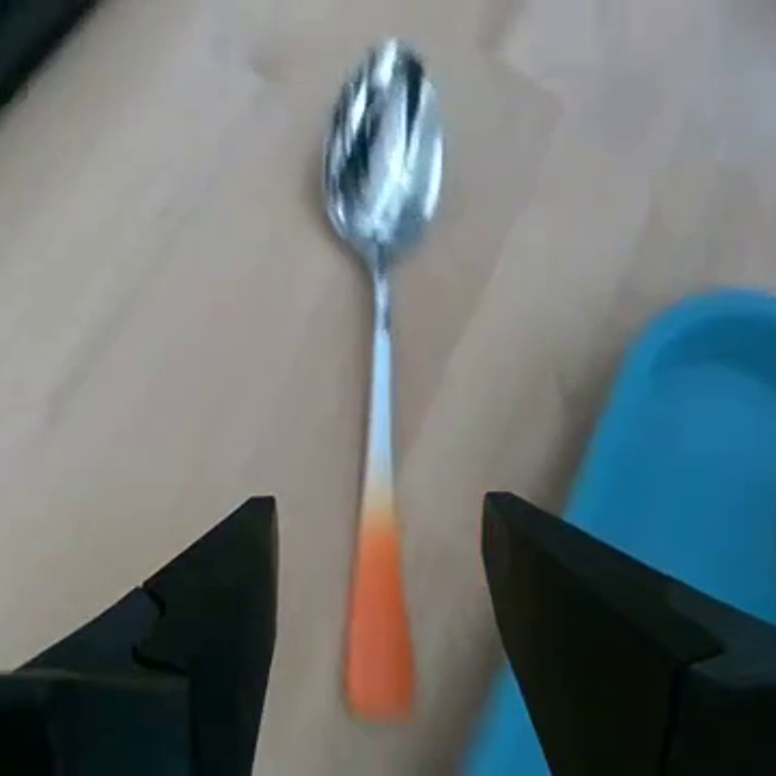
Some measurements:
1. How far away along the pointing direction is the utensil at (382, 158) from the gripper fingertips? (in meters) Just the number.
0.129
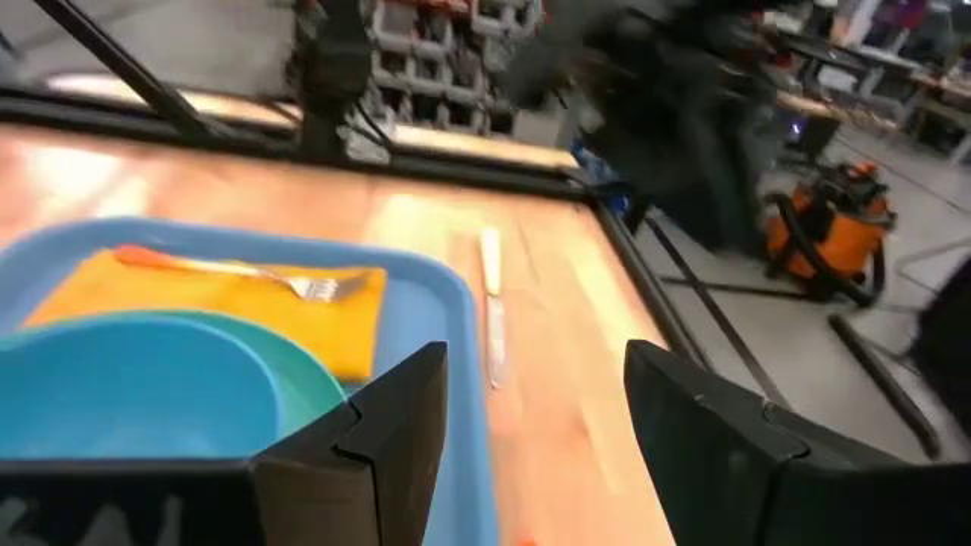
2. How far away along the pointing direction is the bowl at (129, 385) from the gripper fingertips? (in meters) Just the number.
0.119
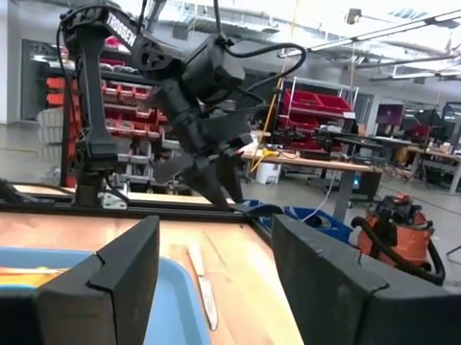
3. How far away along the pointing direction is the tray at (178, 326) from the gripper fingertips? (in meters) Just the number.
0.182
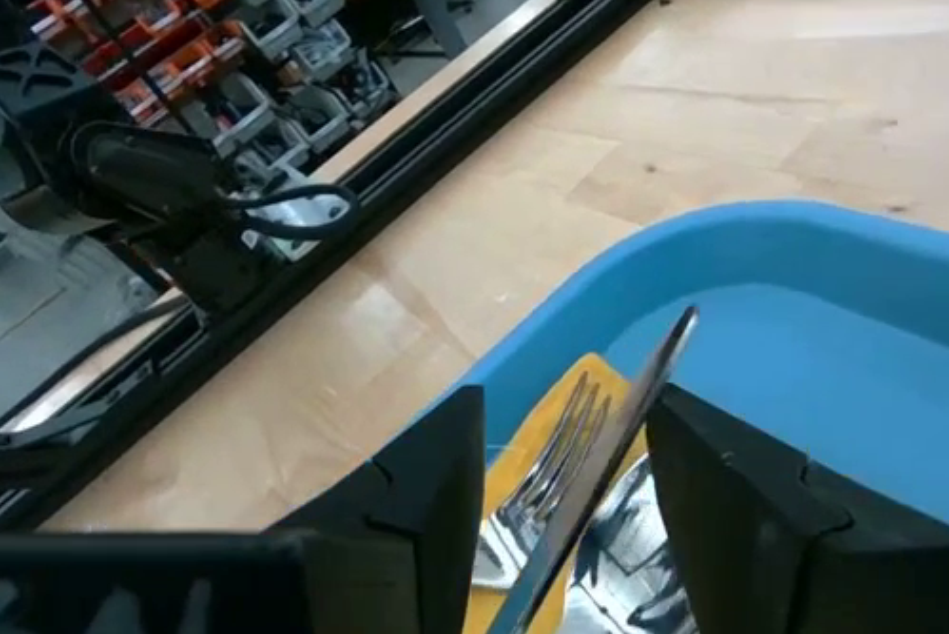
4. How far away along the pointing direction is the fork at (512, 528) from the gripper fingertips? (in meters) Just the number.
0.047
